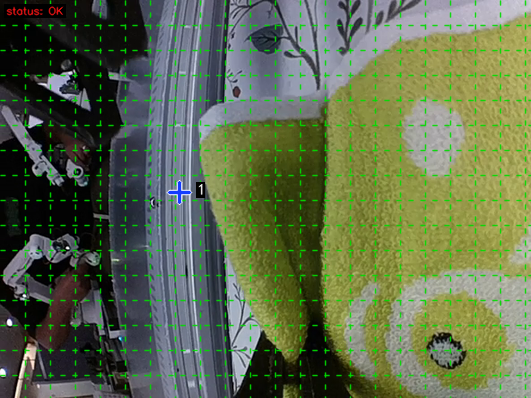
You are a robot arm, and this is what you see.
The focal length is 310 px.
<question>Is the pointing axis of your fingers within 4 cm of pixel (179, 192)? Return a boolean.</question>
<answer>False</answer>
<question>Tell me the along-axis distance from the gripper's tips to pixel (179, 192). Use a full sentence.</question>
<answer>To be level with pixel (179, 192), the gripper must still advance 12.7 cm.</answer>
